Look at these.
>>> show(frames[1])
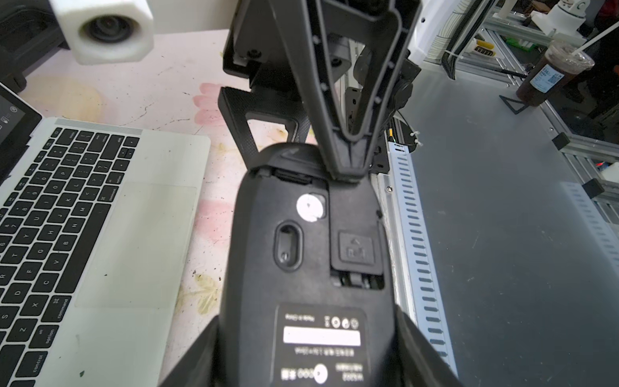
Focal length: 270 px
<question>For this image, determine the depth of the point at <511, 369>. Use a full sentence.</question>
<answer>The depth of the point at <511, 369> is 32.5 cm.</answer>
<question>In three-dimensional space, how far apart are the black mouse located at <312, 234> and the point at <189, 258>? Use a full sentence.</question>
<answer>Going straight from the black mouse located at <312, 234> to the point at <189, 258> covers 26.7 cm.</answer>
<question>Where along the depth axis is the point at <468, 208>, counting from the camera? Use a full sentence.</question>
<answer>The estimated depth of the point at <468, 208> from the camera is 44.6 cm.</answer>
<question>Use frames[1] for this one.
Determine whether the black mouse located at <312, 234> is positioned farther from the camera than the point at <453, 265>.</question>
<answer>No</answer>
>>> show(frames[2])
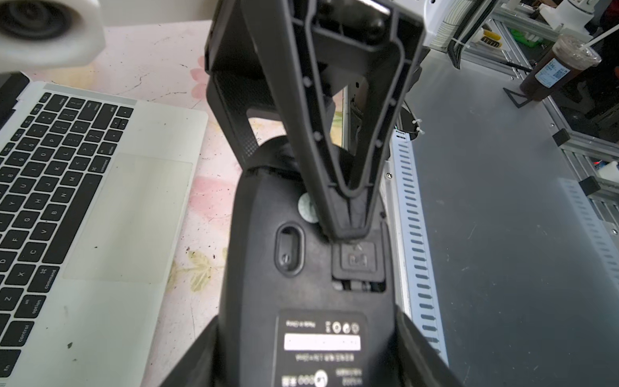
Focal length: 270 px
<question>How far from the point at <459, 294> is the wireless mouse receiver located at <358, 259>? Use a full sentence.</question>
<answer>The real-world distance between the wireless mouse receiver located at <358, 259> and the point at <459, 294> is approximately 33.8 cm.</answer>
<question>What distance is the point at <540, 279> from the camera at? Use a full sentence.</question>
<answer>The distance between the lens and the point at <540, 279> is 40.2 cm.</answer>
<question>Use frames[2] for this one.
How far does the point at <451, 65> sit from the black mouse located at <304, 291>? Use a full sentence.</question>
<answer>The Euclidean distance from the black mouse located at <304, 291> to the point at <451, 65> measures 75.2 cm.</answer>
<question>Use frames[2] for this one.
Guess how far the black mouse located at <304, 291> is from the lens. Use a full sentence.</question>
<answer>The distance from the camera to the black mouse located at <304, 291> is 7.9 cm.</answer>
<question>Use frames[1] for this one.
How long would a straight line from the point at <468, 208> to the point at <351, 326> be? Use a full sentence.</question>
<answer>Measured in 3D, the distance from the point at <468, 208> to the point at <351, 326> is 44.2 cm.</answer>
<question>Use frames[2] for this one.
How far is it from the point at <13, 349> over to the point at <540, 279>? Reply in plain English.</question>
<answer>Straight-line distance, the point at <13, 349> to the point at <540, 279>: 60.4 cm.</answer>
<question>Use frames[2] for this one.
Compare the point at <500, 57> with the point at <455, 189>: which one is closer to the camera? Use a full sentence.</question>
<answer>Comparing the point at <500, 57> with the point at <455, 189>, the nearer to the camera is the point at <455, 189>.</answer>
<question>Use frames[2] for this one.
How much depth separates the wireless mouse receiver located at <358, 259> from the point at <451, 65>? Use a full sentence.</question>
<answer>Along the optical axis, the point at <451, 65> is offset behind the wireless mouse receiver located at <358, 259> by 56.5 cm.</answer>
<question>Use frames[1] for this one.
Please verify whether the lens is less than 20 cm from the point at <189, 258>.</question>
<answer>No</answer>
